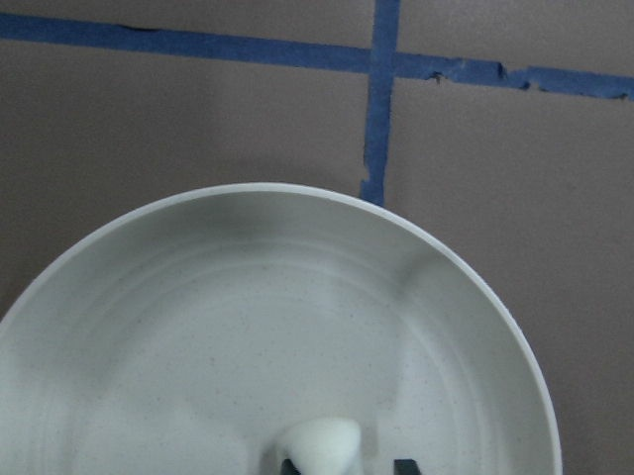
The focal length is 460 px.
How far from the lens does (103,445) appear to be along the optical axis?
0.17 meters

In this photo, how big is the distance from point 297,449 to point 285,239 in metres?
0.08

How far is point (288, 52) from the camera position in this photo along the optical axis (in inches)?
7.10

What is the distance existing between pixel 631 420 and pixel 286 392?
0.454 ft

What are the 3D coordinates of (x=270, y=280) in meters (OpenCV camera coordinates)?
(-0.018, 0.015, 0.175)

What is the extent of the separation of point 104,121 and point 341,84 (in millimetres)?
93

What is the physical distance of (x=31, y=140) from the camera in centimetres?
17.6

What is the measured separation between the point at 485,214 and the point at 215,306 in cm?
11.1

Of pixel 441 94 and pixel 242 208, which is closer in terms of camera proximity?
pixel 242 208

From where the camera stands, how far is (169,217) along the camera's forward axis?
15.5 cm

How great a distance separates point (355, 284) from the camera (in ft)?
0.57

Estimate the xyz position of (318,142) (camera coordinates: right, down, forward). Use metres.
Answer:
(0.000, -0.038, 0.180)

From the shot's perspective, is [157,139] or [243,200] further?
[157,139]

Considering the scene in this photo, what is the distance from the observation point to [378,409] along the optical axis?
176 mm

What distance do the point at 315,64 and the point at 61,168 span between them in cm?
10.6

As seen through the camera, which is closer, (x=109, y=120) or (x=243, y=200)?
(x=243, y=200)

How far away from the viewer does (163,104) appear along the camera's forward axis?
179mm

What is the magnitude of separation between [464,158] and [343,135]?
0.05 metres

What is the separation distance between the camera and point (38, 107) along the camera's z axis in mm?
176

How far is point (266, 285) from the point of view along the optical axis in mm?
175

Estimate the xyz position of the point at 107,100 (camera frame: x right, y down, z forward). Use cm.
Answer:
(-8.1, -5.4, 17.8)
